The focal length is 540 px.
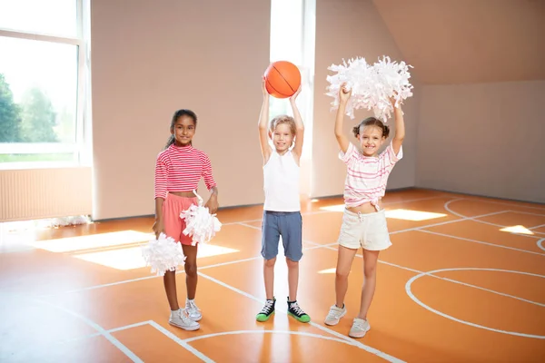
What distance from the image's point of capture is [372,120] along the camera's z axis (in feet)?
10.5

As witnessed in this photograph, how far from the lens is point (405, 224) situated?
672 cm

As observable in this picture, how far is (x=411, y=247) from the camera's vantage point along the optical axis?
5.53 meters

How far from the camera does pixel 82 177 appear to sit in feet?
20.9

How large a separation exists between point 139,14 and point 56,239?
2853mm

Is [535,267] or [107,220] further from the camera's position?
[107,220]

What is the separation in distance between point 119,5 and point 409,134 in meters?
5.94

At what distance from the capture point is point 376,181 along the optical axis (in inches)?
126

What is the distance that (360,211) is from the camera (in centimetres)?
318

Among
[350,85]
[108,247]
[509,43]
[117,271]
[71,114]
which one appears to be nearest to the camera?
[350,85]

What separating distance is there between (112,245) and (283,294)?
2185mm

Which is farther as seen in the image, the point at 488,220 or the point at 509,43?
the point at 509,43

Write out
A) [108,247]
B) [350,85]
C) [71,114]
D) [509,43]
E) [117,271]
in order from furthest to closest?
[509,43] > [71,114] > [108,247] > [117,271] > [350,85]

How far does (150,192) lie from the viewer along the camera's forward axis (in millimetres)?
6848

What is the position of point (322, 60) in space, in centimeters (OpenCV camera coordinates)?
(80, -192, 848)

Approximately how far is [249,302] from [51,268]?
1.86 metres

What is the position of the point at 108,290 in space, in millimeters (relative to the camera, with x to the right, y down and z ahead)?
(-1212, 809, 3957)

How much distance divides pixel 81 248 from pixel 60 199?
1.28 metres

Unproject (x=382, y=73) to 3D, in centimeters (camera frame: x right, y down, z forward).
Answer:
(63, -62, 307)

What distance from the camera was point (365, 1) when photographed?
29.4 ft

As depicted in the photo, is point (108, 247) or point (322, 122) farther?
point (322, 122)

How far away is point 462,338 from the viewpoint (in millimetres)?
3199

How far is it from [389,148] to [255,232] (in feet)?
10.2
